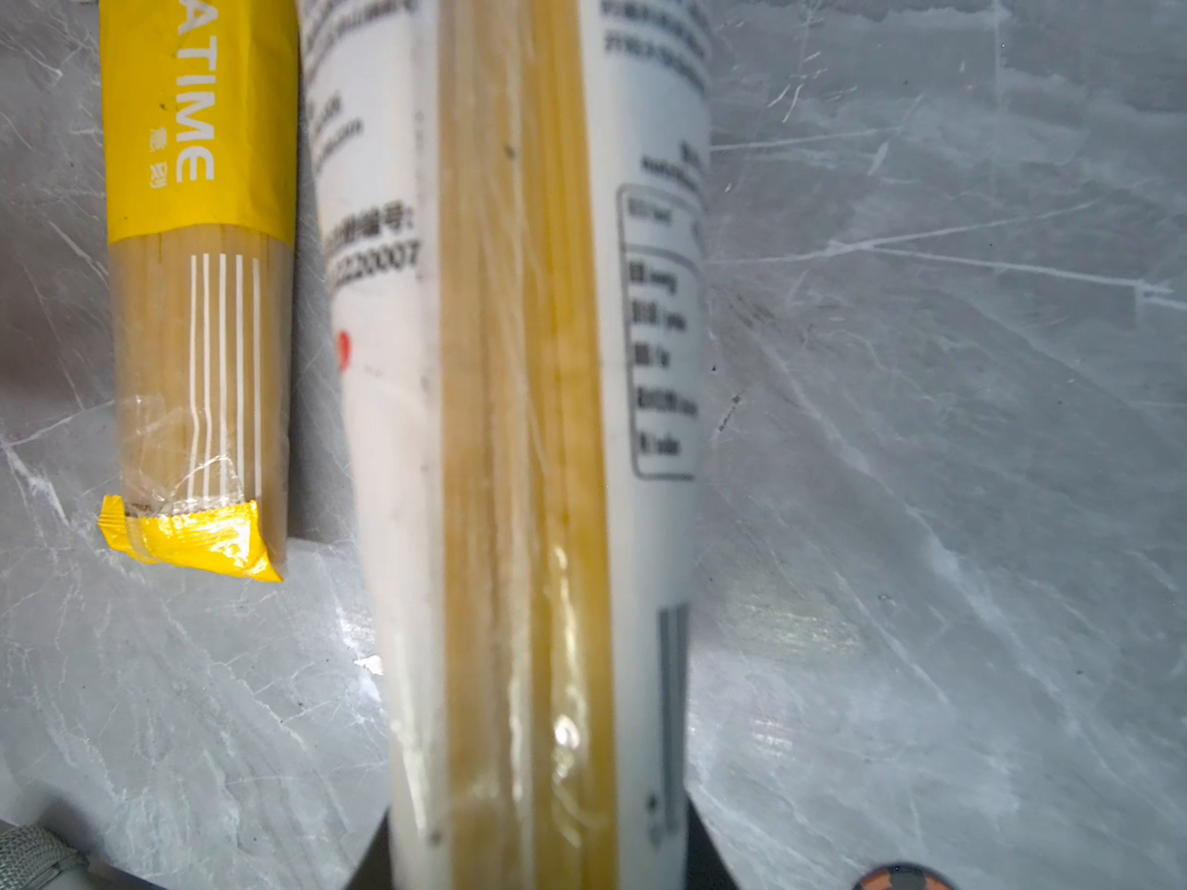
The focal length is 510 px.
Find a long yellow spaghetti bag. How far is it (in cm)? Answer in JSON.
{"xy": [199, 61], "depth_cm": 19.3}
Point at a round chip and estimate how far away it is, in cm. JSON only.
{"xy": [915, 880], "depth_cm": 17.1}
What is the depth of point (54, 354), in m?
0.25
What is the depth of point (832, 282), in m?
0.18
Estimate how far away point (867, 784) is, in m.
0.18
